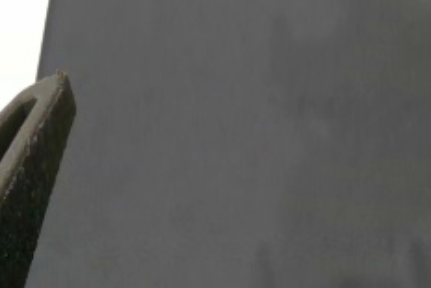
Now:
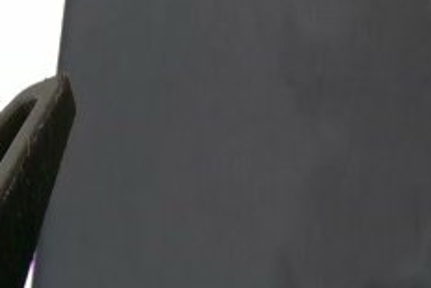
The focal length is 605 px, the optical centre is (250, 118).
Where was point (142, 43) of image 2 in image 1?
[125, 52]
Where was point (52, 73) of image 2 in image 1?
[38, 74]
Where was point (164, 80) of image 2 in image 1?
[145, 91]
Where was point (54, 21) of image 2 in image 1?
[37, 23]
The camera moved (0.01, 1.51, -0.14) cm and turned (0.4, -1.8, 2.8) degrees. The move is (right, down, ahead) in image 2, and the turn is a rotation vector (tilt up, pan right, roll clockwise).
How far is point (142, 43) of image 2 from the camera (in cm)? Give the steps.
Same point in image 1: (125, 52)
Lens distortion: small
With the camera's turn undone = (125, 52) rotated by (-0.4, 1.8, -2.8) degrees = (142, 62)
Shift in y = 62 - 43 = 19 px
Pixels from centre = 62 - 118 = -56 px
Depth = (focal length * move down - pixels from centre * move ahead) / shift = (605 * 1.51 - (-56) * (-0.14)) / 19 = (913.55 - 7.84) / 19 = 905.71 / 19 = 47.7 cm
